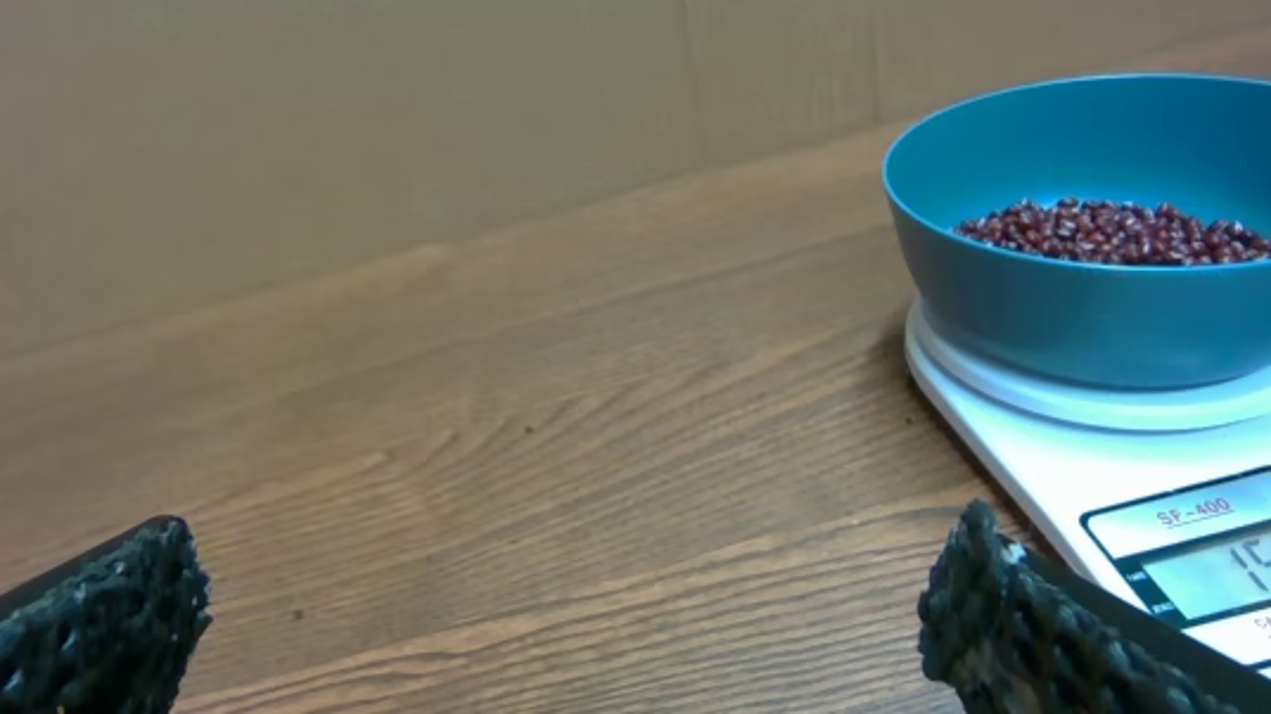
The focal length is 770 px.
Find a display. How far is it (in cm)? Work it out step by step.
Pixel: (1234, 572)
Edge pixels: (1233, 537), (1251, 606)
Span in the image = √((1251 - 1233)² + (606 - 537)²) = 71 px
True span ≈ 2.1 cm
Depth = focal length · true span / span in the image = 770 · 2.1 / 71 = 22.8 cm
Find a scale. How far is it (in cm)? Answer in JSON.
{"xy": [1172, 485], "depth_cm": 25.1}
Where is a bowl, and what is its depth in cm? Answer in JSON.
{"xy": [1208, 143], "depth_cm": 32.4}
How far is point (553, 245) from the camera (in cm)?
55.5
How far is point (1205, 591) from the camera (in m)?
0.223
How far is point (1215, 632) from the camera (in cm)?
21.3
